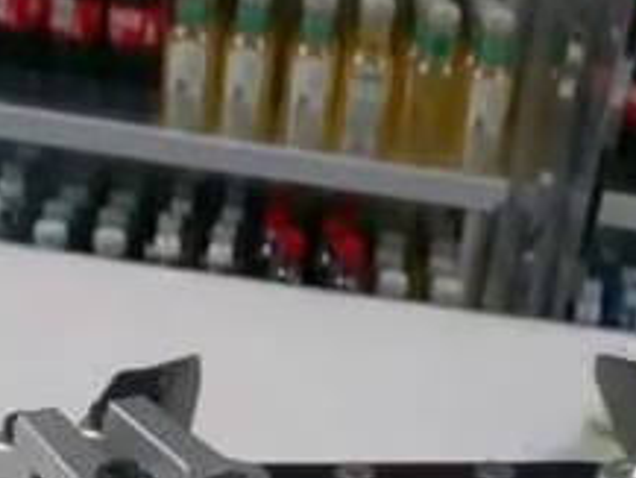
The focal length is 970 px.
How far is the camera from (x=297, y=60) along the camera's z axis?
1135 millimetres

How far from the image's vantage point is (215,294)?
2.065ft

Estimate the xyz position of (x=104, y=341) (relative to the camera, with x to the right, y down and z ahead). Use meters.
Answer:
(-0.121, 0.057, 0.559)

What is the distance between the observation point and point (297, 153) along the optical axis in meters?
1.152

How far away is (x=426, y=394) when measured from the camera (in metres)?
0.562

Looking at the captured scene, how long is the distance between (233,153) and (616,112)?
1.445 ft

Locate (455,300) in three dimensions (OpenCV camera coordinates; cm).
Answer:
(17.3, 7.5, 122.2)

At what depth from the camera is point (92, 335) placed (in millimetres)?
563

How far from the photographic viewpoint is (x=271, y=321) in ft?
1.996

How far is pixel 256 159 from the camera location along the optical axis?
3.774 ft

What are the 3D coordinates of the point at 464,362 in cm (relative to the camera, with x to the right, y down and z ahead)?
(9.0, 7.4, 60.0)

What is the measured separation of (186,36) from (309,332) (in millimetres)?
619

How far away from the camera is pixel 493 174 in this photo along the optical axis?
1.170 metres

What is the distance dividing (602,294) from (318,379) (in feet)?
2.840

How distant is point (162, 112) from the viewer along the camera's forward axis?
1.168 m
